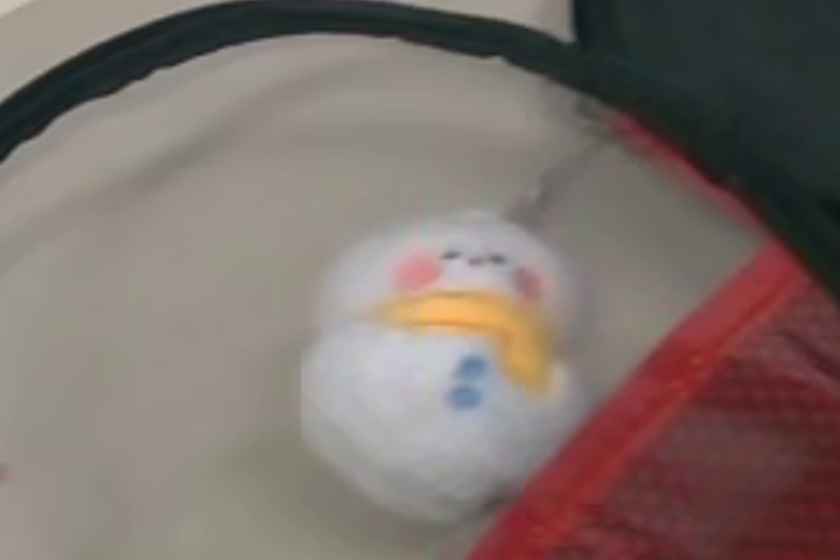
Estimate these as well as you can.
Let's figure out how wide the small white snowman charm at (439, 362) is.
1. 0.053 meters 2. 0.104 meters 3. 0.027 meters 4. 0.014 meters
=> 1
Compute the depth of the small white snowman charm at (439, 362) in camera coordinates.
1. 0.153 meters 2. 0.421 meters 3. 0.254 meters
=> 3
